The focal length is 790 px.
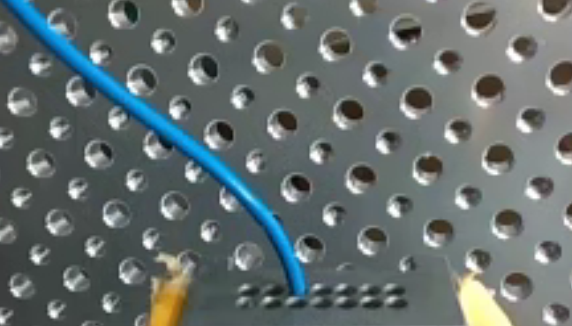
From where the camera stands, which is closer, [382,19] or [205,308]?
[205,308]

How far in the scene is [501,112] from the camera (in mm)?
223

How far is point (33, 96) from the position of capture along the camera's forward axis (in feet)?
0.822

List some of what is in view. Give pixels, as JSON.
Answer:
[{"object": "blue cable", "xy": [128, 99]}]

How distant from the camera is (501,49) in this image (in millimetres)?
219

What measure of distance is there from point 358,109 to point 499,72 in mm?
42

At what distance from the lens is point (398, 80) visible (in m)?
0.226

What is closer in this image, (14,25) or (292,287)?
(292,287)

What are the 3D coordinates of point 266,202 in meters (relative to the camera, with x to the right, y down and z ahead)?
(-0.006, 0.012, 0.244)

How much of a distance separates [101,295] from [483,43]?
146mm

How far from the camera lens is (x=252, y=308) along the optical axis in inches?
4.85

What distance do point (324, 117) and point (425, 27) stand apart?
0.038 meters

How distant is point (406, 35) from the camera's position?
225 millimetres

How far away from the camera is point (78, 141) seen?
0.251 m

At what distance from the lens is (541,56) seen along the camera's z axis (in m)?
0.217

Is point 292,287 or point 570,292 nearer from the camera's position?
point 292,287

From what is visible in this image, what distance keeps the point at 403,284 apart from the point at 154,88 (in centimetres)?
13.6

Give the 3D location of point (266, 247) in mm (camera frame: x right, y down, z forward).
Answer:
(-6, 26, 248)
